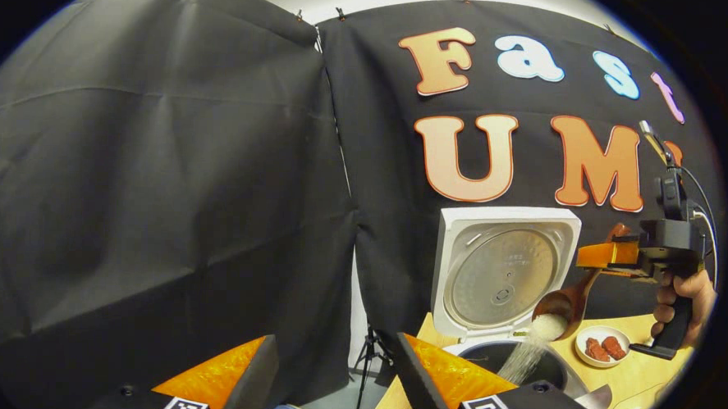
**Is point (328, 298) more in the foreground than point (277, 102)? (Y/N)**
N

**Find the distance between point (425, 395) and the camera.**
0.078m

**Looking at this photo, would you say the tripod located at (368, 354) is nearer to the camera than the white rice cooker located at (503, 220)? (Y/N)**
N

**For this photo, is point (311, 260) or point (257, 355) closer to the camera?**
point (257, 355)

